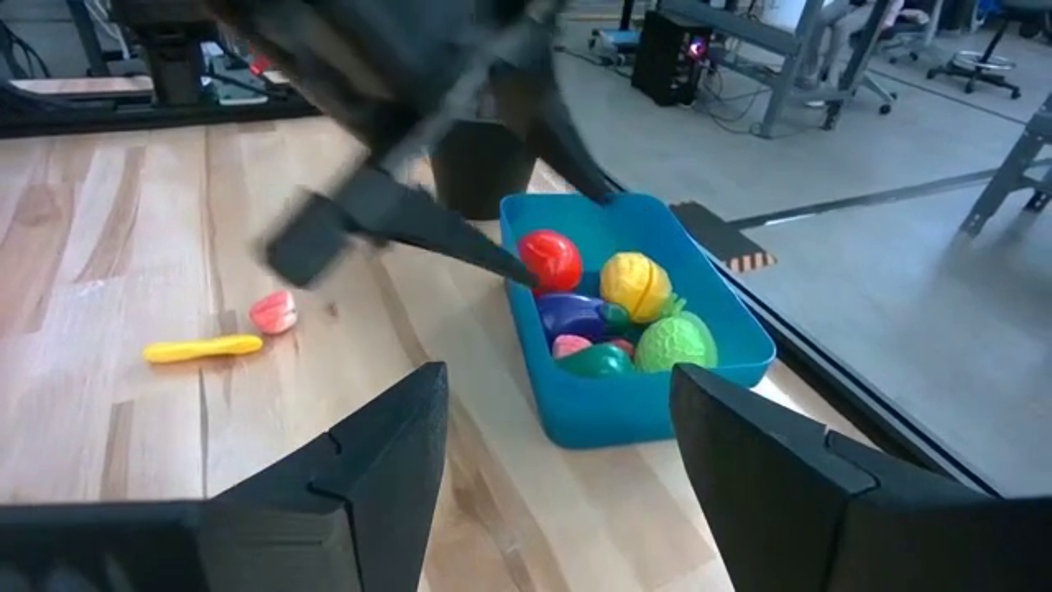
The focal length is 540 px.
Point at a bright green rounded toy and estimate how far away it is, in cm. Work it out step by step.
Location: (678, 342)
Endpoints: (639, 344), (712, 339)
Apparent size = sqrt((712 - 639)**2 + (344 - 339)**2) = 73 px
True size ~ 4.3 cm
Distance = focal length * true size / apparent size = 540 * 4.3 / 73 = 31.8 cm
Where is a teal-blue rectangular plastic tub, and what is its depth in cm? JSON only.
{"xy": [600, 411], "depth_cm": 27.7}
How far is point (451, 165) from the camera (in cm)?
45.0
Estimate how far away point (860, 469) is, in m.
0.064
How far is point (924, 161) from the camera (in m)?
2.891
